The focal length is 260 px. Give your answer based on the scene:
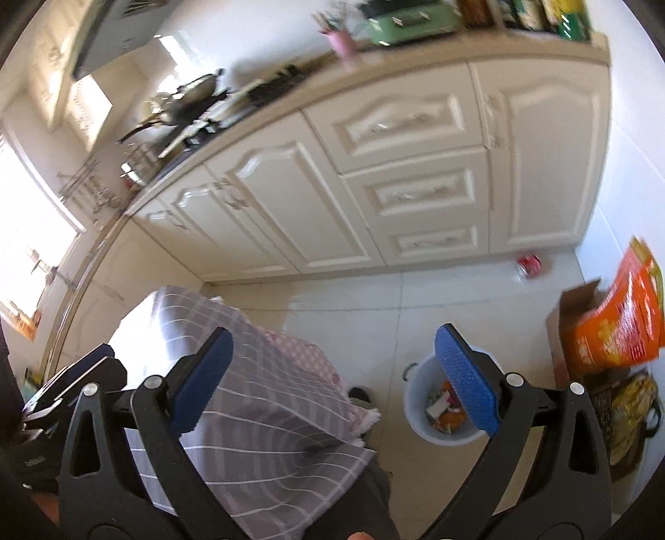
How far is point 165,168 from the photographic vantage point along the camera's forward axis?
1122mm

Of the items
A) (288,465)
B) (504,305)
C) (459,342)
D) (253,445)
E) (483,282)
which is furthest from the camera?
(483,282)

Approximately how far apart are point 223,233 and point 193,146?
404mm

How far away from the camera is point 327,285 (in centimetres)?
120.6

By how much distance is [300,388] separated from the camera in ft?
1.185

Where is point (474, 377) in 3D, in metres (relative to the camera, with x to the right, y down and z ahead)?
(0.050, 0.043, 0.075)

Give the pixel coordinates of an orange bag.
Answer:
(615, 328)

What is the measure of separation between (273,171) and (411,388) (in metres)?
0.711

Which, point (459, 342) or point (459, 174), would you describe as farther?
point (459, 174)

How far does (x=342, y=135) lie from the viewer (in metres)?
0.594

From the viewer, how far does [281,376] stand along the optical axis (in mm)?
387

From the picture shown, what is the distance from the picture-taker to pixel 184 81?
98.6 centimetres

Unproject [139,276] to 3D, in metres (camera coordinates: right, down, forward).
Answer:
(-1.106, 0.113, 1.147)

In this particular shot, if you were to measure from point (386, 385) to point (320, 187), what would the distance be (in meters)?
0.694

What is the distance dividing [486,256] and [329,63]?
0.919m

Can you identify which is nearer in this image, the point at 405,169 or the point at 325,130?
the point at 325,130

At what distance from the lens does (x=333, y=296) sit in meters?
1.148

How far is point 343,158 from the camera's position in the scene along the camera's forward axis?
65.3cm
